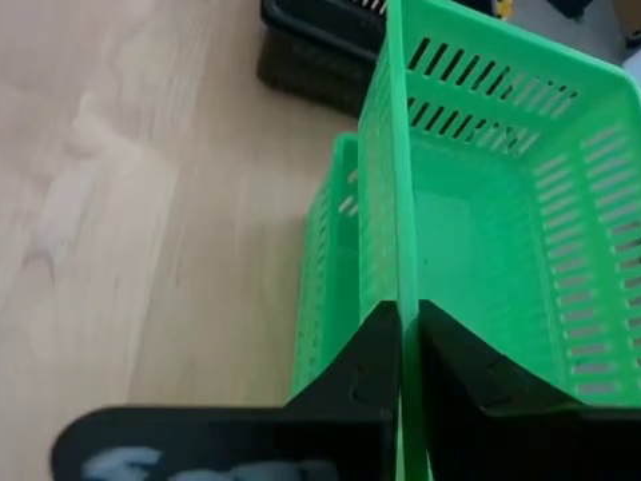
How far into the scene is pixel [162, 146], counting from the camera? (in centimeters) 21.3
Of the two, pixel [200, 28] and pixel [131, 298], which one is farther back? pixel [200, 28]
how far away is pixel [162, 146] from pixel [302, 183]
(in centimeters) 7.2
What distance separates pixel [638, 90] from the camera? (in centimeters) 15.9
